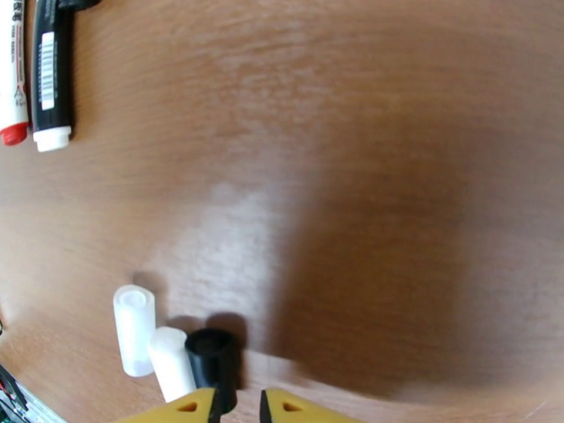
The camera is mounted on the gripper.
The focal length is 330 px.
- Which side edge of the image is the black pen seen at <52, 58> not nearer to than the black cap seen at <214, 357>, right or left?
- right
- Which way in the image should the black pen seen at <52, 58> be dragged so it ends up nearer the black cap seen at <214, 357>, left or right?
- right
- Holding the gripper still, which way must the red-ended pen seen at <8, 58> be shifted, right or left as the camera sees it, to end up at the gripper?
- right
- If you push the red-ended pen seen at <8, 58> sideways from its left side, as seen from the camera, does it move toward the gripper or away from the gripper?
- toward the gripper
